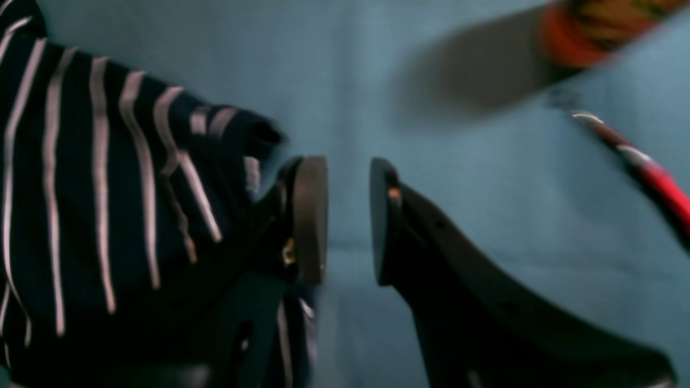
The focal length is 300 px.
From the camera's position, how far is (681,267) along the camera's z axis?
0.228m

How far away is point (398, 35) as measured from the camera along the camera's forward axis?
0.782 ft

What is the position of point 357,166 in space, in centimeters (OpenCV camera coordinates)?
(0.9, -2.1, 22.9)

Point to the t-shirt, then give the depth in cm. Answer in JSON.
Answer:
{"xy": [107, 205], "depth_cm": 21.8}

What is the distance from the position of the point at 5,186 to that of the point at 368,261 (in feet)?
0.907

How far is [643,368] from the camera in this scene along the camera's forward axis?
4.0 cm

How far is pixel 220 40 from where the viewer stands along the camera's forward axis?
0.762 feet

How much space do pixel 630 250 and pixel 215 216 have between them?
1.051 ft

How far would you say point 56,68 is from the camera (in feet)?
0.732

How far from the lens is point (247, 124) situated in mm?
217

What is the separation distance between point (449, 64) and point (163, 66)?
0.226m

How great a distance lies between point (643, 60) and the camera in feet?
0.797

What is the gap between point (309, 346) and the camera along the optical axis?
0.218 meters

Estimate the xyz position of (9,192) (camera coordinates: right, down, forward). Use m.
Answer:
(-0.250, -0.002, 0.215)

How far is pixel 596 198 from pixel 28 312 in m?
0.437
